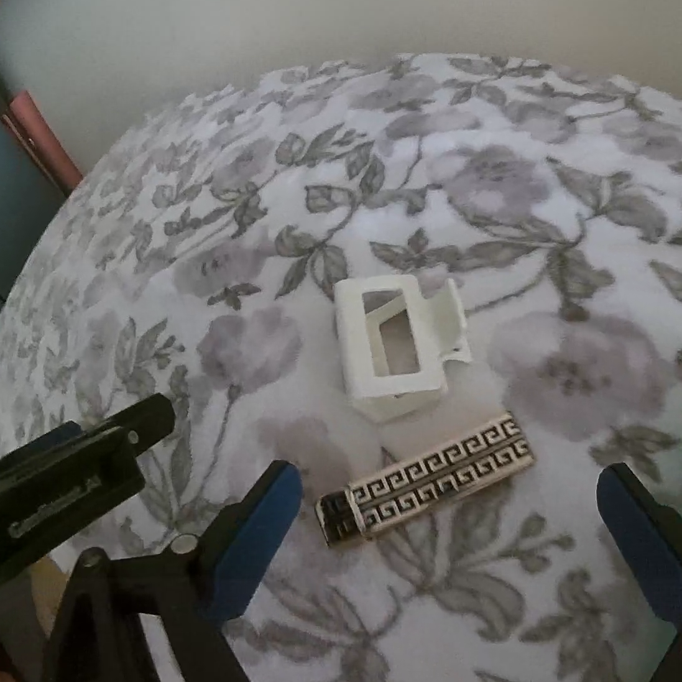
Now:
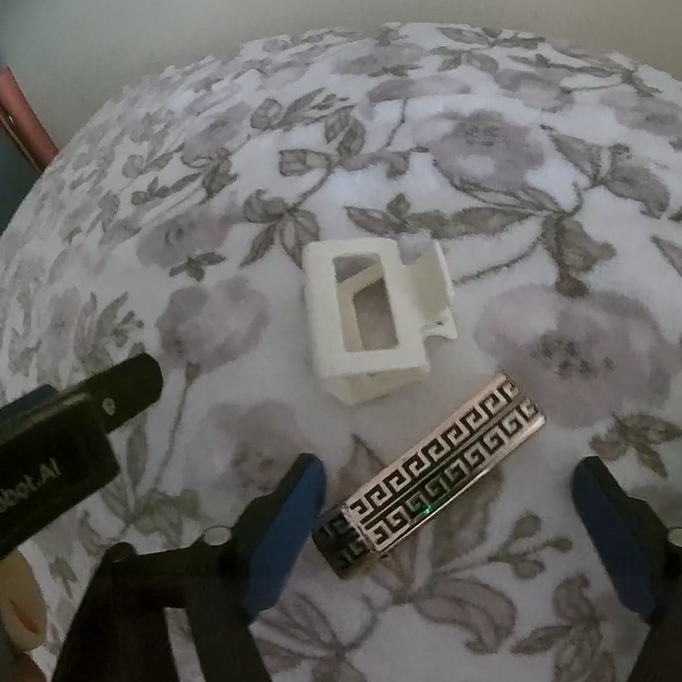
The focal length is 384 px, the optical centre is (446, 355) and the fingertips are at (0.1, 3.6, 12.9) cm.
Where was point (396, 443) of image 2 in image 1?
[418, 454]
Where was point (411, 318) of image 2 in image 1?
[431, 346]
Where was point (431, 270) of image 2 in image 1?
[447, 304]
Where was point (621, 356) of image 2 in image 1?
[619, 374]
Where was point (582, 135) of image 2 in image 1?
[585, 166]
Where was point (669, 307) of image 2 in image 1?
[665, 327]
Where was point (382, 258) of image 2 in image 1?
[404, 293]
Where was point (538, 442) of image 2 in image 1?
[542, 455]
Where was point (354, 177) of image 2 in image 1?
[376, 214]
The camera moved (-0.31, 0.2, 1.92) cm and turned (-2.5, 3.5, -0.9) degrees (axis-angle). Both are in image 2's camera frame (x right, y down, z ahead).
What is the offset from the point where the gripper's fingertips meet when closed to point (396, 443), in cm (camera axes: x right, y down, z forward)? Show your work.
Same point in image 1: (418, 454)
Lens distortion: small
Without the rotation = (418, 454) rotated by (2.5, -3.5, 0.9) degrees = (393, 436)
Parallax in y = 436 − 443 = -7 px, too small to triangulate
Estimated depth ≈ 12.6 cm
Right of the camera = (x − centre x) × depth ÷ focal length = (396 − 446) × 12.6 ÷ 384 = -1.6 cm
Down from the camera = (y − centre y) × depth ÷ focal length = (443 − 355) × 12.6 ÷ 384 = 2.9 cm
From the fingertips = (right, down, depth) − fingertips = (-1.6, 2.9, 12.6) − (0.1, 3.6, 12.9) = (-1.7, -0.7, -0.3) cm
Between the fingers? yes
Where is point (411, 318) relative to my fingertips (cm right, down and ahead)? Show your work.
Same point in image 1: (431, 346)
Lens distortion: small
Without the rotation = (431, 346) rotated by (2.5, -3.5, 0.9) degrees = (408, 329)
Parallax in y = 329 − 318 = 11 px
Pixels from centre = 329 − 355 = -26 px
Depth = (focal length × move down − pixels from centre × move ahead) ÷ parallax = (384 × 0.2 − (-26) × 1.92) ÷ 11 = (76.8 − (-49.92)) ÷ 11 = 126.72 ÷ 11 = 11.5 cm
Right of the camera = (x − centre x) × depth ÷ focal length = (411 − 446) × 11.5 ÷ 384 = -1.0 cm
Down from the camera = (y − centre y) × depth ÷ focal length = (318 − 355) × 11.5 ÷ 384 = -1.1 cm
From the fingertips = (right, down, depth) − fingertips = (-1.0, -1.1, 11.5) − (0.1, 3.6, 12.9) = (-1.1, -4.7, -1.4) cm
Between the fingers? no
